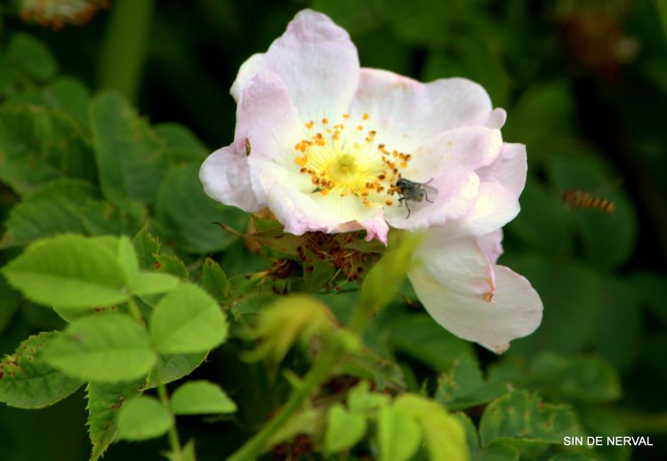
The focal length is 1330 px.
Operator: The black fly or the blurred flying insect at [587, 201], farther from camera?
Robot: blurred flying insect
Operator: Can you tell how far the pink rose flower is from the camera (centimeters)? Leave out the unit.
Robot: 21.8
Operator: Could you check if the yellow stamen cluster is closer to the camera than 10 cm?
Robot: no
